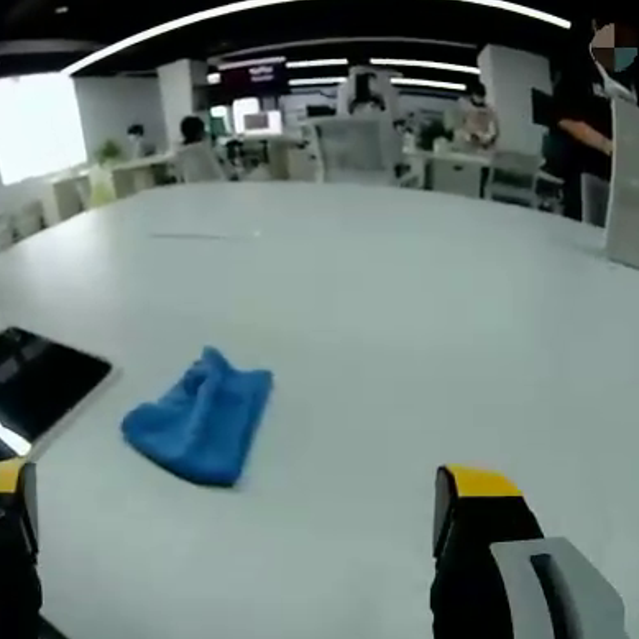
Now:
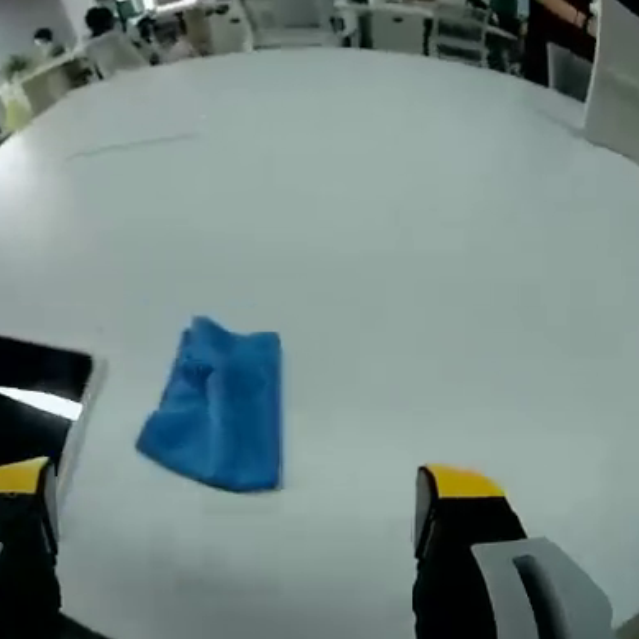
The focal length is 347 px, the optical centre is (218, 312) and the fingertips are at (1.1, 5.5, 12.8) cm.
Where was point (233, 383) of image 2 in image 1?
[219, 396]
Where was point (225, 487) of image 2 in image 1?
[182, 475]
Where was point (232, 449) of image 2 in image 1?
[201, 441]
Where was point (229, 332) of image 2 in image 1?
[231, 366]
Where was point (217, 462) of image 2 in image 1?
[184, 447]
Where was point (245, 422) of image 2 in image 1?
[217, 427]
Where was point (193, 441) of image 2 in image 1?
[168, 429]
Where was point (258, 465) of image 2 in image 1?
[218, 461]
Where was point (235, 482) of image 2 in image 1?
[194, 469]
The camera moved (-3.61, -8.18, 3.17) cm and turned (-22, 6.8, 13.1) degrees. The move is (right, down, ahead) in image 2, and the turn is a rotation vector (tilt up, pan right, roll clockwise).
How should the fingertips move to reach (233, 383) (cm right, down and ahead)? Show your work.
In image 1: (219, 396)
Lens distortion: small
With the camera's turn undone = (219, 396) rotated by (22, -6.8, -13.1) degrees = (181, 264)
Shift in y = 264 - 383 = -119 px
Pixels from centre = 264 - 312 = -48 px
Depth = (focal length * move down - pixels from centre * move ahead) / shift = (347 * (-8.18) - (-48) * 3.17) / (-119) = (-2838.46 - (-152.16)) / (-119) = -2686.3 / (-119) = 22.6 cm
Right of the camera = (x - centre x) * depth / focal length = (233 - 218) * 22.6 / 347 = 1.0 cm
Down from the camera = (y - centre y) * depth / focal length = (383 - 312) * 22.6 / 347 = 4.6 cm
Offset = (right, down, depth) - fingertips = (1.0, 4.6, 22.6) - (1.1, 5.5, 12.8) = (-0.1, -0.9, 9.8) cm
If I closed now, would that point be between the fingertips? no
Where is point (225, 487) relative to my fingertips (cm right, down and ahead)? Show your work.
In image 1: (182, 475)
Lens distortion: large, but it mostly cancels out here
With the camera's turn undone = (182, 475) rotated by (22, -6.8, -13.1) degrees = (166, 341)
Shift in y = 341 - 487 = -146 px
Pixels from centre = 341 - 312 = 29 px
Depth = (focal length * move down - pixels from centre * move ahead) / shift = (347 * (-8.18) - 29 * 3.17) / (-146) = (-2838.46 - 91.93) / (-146) = -2930.39 / (-146) = 20.1 cm
Right of the camera ~ 0.5 cm
Down from the camera ~ 11.1 cm
Offset = (right, down, depth) - fingertips = (0.5, 11.1, 20.1) - (1.1, 5.5, 12.8) = (-0.6, 5.6, 7.3) cm
If I closed now, would that point be between the fingertips? no
